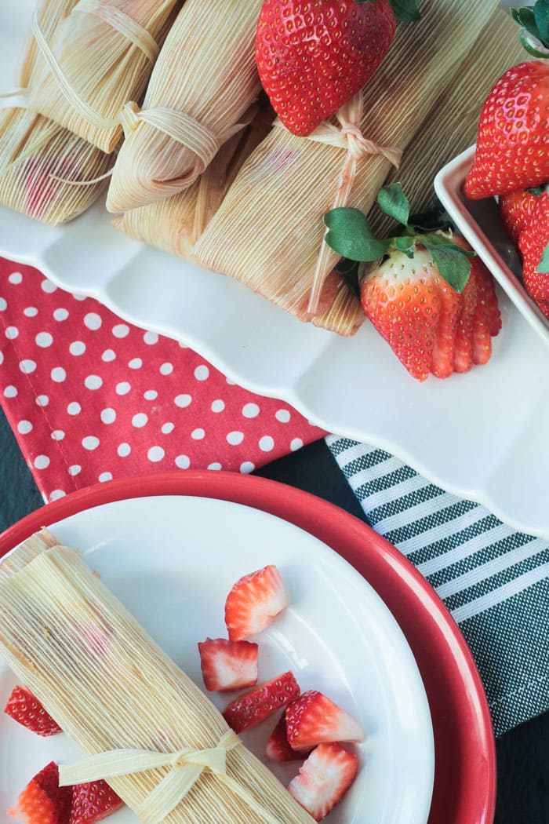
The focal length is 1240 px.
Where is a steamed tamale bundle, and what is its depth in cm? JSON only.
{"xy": [454, 116], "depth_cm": 45.7}
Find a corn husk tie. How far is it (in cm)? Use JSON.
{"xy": [347, 176], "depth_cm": 43.9}
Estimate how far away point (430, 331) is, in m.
0.435
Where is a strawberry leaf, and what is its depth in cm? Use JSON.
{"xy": [352, 235], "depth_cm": 43.1}
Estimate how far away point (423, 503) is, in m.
0.467
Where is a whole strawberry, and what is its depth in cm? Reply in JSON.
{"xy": [419, 290], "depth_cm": 42.7}
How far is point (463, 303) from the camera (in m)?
0.435
